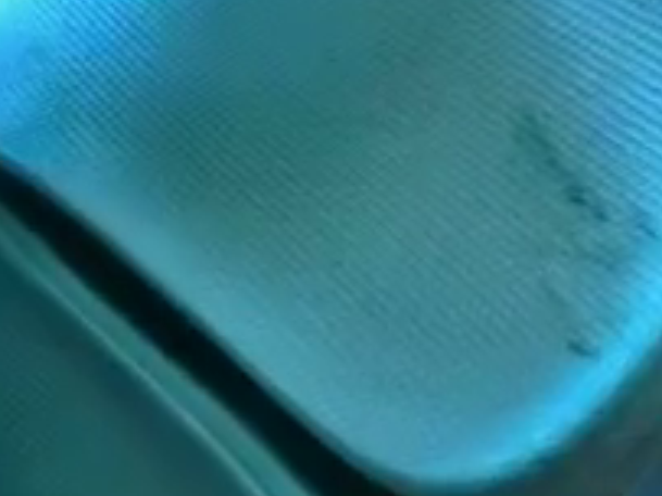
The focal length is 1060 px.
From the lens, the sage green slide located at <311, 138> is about fifteen centimetres away.
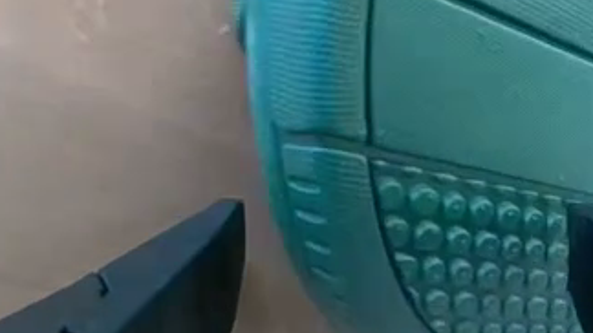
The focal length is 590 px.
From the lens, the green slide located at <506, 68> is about nine centimetres away.
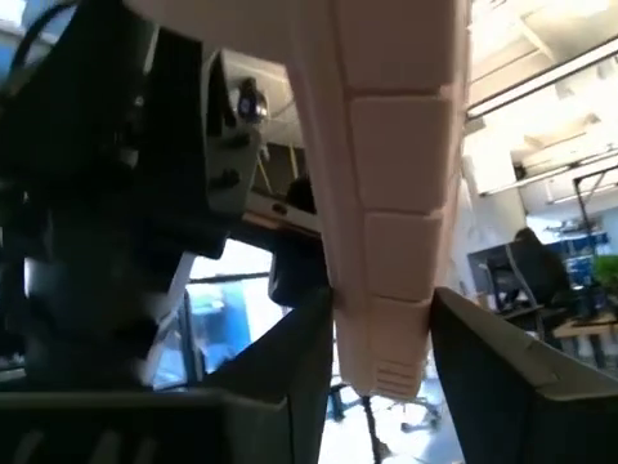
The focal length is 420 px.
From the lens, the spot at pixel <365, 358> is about twelve centimetres away.
